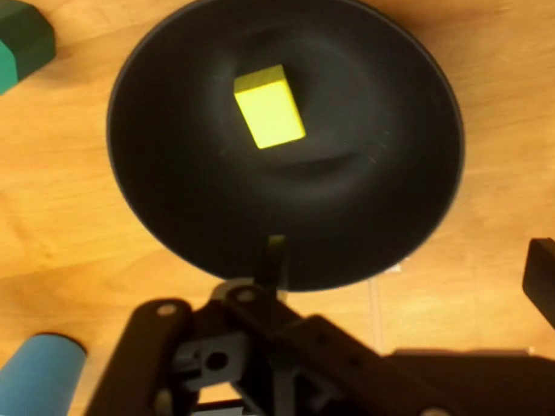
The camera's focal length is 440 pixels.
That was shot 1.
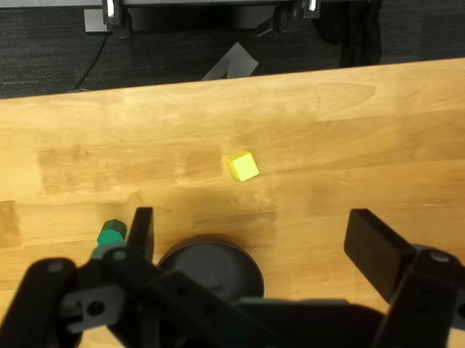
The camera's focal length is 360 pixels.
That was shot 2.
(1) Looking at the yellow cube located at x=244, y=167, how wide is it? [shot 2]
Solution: Around 0.037 meters across.
